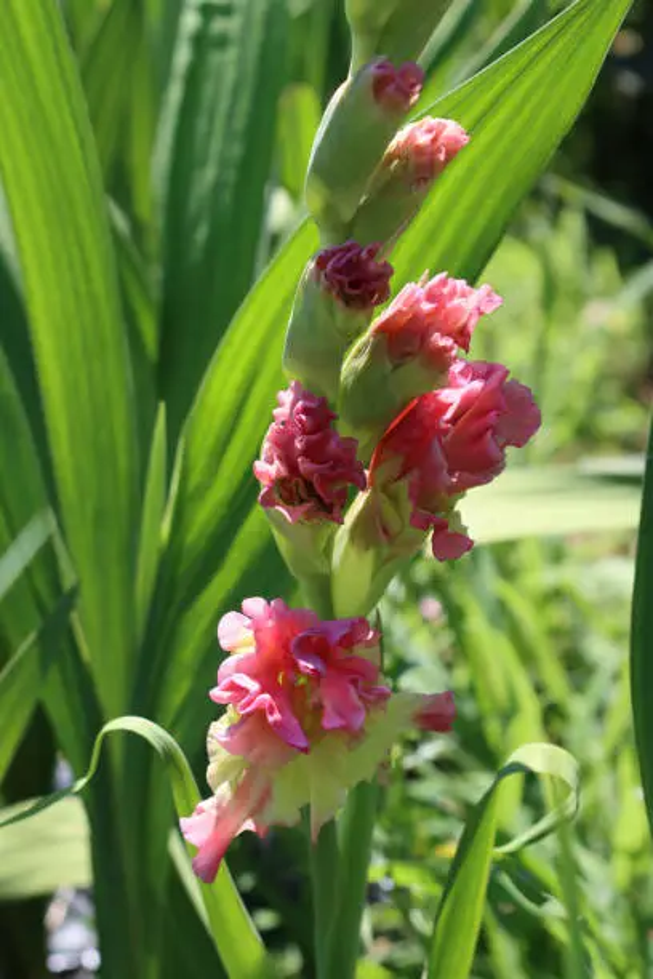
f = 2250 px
**For this image, determine the depth of the curved green leaf at pixel x=484, y=851.**
approx. 674 millimeters

**is the green bud sheath at pixel x=378, y=391 over 40 millimeters wide**
no

**Sanity check: how long is the unopened flower bud at pixel x=306, y=482 really?**
approx. 56 millimeters

**Judging by the image, how wide do you think the curved green leaf at pixel x=484, y=851 is?**
approx. 16 millimeters

**How wide is the unopened flower bud at pixel x=306, y=482, so I know how far to open the claw?**
approx. 28 millimeters

